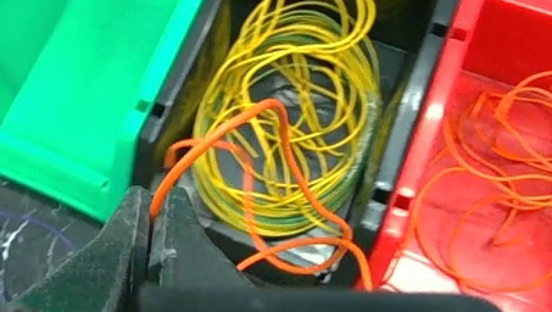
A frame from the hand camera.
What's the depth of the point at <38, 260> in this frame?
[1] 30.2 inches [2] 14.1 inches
[2]
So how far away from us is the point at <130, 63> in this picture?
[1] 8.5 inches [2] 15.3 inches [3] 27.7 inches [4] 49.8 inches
[2]
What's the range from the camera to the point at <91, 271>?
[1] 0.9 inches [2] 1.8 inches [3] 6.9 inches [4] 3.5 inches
[4]
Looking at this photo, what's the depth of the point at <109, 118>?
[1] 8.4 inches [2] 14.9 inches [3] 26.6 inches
[2]
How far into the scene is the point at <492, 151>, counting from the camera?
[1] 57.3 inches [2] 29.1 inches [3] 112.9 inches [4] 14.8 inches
[4]
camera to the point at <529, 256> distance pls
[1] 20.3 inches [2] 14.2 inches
[2]
